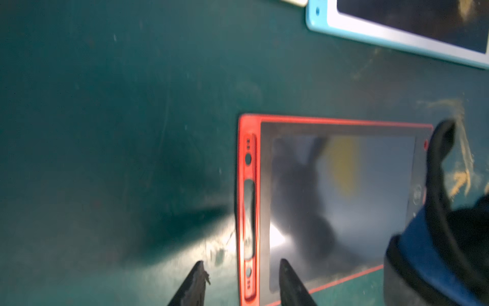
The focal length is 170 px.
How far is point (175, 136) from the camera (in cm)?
10.4
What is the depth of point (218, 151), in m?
0.114
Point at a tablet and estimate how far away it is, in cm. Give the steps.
Pixel: (330, 180)
Edges: (326, 287), (335, 119)
Size in the image = sqrt((335 - 326)^2 + (287 - 119)^2) = 168 px
Real size: about 14.5 cm
Depth = focal length * real size / size in the image = 170 * 14.5 / 168 = 14.7 cm
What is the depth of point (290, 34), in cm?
12.1
